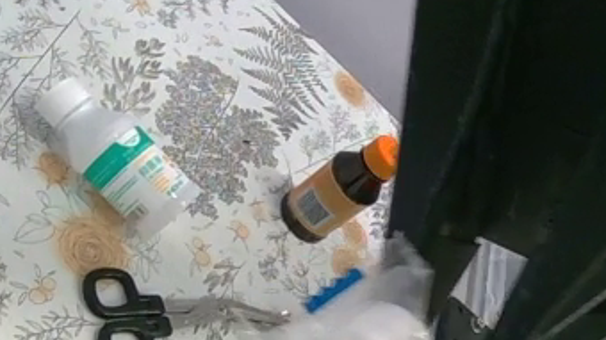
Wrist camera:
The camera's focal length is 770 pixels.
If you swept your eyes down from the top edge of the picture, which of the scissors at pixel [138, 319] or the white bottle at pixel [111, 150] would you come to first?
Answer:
The white bottle.
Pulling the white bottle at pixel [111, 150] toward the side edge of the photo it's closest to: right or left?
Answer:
Left.
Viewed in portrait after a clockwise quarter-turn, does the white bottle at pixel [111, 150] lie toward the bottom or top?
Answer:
Top.
